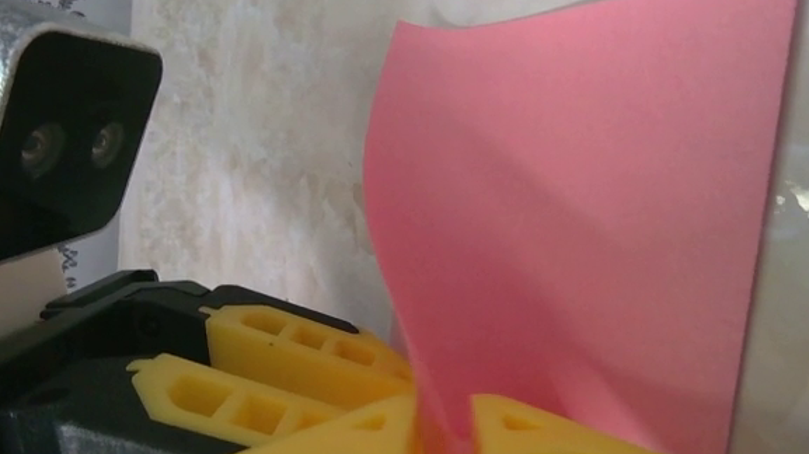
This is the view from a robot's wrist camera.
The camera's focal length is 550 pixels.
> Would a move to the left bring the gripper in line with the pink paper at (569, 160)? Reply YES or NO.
NO
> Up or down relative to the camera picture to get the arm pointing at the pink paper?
Up
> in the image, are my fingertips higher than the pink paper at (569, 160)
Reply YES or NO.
NO
